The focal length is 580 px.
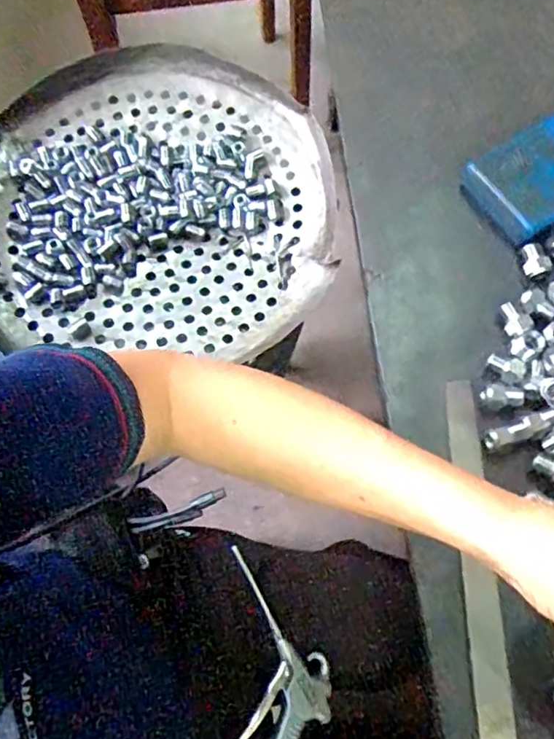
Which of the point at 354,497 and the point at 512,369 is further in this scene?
the point at 512,369

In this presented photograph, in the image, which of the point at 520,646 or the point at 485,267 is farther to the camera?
the point at 485,267

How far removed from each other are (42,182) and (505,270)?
0.464 metres

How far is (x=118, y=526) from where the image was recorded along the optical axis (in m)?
0.524

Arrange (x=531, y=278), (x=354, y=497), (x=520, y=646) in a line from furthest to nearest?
1. (x=531, y=278)
2. (x=520, y=646)
3. (x=354, y=497)

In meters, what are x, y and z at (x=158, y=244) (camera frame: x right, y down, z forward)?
(-0.123, -0.130, 0.595)

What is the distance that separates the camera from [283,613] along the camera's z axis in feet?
1.878

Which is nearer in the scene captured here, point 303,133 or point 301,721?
point 301,721

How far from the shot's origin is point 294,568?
0.593 metres

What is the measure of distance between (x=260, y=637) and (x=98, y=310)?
1.127ft

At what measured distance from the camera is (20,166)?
58.7cm

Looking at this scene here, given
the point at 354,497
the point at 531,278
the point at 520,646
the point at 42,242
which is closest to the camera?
the point at 354,497

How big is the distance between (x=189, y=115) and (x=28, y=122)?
17.8 cm

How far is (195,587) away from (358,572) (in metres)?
0.166

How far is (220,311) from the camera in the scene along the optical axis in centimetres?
56.8

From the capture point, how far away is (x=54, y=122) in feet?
2.031

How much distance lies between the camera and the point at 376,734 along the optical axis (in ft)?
1.739

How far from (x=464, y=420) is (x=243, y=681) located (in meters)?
0.304

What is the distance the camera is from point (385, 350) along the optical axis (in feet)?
1.686

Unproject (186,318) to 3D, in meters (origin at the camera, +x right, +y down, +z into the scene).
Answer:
(-0.089, -0.050, 0.565)

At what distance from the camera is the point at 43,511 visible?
1.657ft

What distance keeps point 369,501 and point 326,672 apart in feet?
1.031

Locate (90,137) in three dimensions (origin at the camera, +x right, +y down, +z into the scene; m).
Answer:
(-0.201, -0.251, 0.612)
